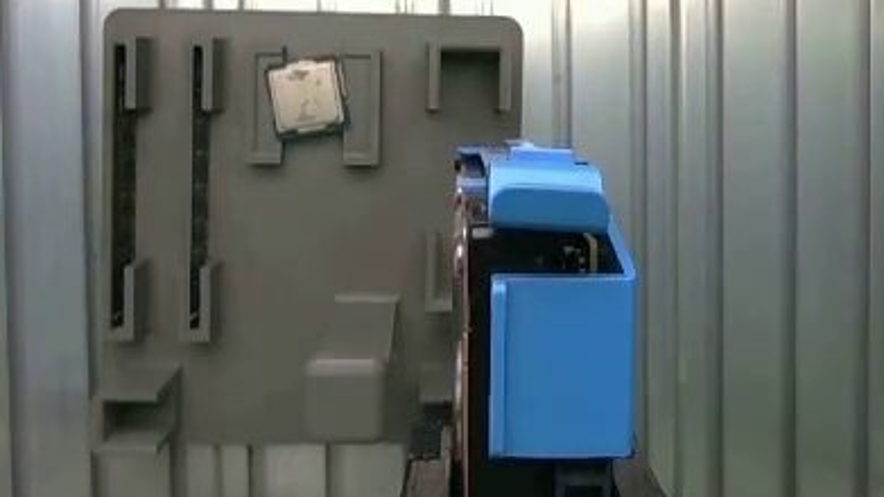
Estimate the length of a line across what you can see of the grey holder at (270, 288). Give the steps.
Actual size ≈ 21.6 cm
Edge pixels: (302, 442), (313, 15)
Apparent size = sqrt((313 - 302)^2 + (442 - 15)^2) = 427 px
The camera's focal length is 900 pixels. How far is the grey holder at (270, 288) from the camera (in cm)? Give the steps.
Depth = focal length * actual size / apparent size = 900 * 21.6 / 427 = 45.5 cm
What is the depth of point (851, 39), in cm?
46.9
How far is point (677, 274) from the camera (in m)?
0.466
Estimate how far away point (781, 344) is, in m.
0.469
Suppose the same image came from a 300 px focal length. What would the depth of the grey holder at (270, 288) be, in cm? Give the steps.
Depth = focal length * actual size / apparent size = 300 * 21.6 / 427 = 15.2 cm
